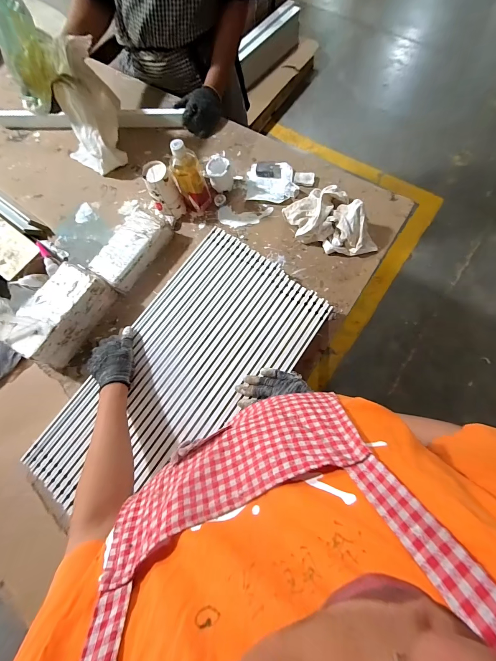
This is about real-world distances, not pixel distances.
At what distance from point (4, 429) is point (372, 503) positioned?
2.640 feet

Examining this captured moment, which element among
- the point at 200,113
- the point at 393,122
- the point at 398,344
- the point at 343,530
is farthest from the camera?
the point at 393,122

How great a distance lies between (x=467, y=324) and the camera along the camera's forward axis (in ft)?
5.41

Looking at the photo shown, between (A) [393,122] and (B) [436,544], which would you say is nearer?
(B) [436,544]

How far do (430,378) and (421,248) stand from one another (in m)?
0.81

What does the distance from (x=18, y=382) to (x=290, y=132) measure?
2191 mm

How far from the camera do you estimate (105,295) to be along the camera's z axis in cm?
71.5

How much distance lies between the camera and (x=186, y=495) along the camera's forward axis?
0.24m

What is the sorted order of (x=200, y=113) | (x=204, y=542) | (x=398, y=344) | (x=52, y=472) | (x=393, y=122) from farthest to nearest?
(x=393, y=122)
(x=398, y=344)
(x=200, y=113)
(x=52, y=472)
(x=204, y=542)

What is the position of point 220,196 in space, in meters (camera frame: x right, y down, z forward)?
(-0.077, -0.372, 0.806)

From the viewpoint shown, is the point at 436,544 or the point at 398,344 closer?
the point at 436,544

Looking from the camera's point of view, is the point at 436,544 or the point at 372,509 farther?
the point at 372,509

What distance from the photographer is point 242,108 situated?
106.8 cm

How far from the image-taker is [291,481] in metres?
0.22

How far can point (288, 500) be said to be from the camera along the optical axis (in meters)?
0.21

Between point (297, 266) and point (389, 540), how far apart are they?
628 mm

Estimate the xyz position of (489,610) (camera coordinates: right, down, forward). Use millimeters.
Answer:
(110, 127, 127)

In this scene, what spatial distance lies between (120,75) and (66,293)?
0.88m

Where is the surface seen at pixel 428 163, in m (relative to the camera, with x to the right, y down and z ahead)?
(1.276, -1.182, 2.029)

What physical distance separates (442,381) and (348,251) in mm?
1167

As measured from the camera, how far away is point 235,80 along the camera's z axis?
0.97 m

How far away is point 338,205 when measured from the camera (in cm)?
71.2

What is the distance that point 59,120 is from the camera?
811 millimetres
